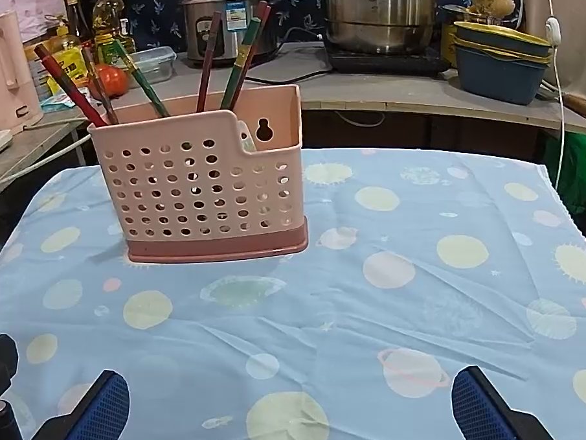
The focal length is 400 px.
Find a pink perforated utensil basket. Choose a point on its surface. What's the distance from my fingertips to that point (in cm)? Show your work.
Where the fingertips would meet: pixel (294, 374), depth: about 12.9 cm
Pink perforated utensil basket: pixel (190, 194), depth: about 34.3 cm
Forward = object depth - fingertip depth = 34.3 - 12.9 = 21.4 cm
Right of the fingertips: about -9.1 cm
Down from the fingertips: about -9.7 cm
Total distance = sqrt(forward^2 + right^2 + down^2) = sqrt(21.4^2 + (-9.1)^2 + (-9.7)^2) = 25.2 cm
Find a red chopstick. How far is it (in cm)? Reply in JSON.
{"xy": [46, 57], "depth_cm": 24.1}
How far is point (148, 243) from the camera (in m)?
0.384
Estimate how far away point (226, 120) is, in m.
0.300
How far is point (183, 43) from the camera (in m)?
1.175
